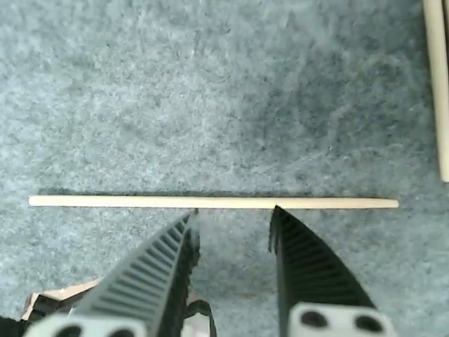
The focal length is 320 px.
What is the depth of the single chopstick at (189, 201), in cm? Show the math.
Real size ≈ 20.0 cm
Edge pixels: (29, 200), (398, 204)
Size in pixels = √((398 − 29)² + (204 − 200)²) = 369 px
Distance from the camera = focal length × real size / size in pixels = 320 × 20.0 / 369 = 17.3 cm
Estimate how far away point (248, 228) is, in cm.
18.3
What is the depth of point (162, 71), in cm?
13.9
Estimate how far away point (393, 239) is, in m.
0.19
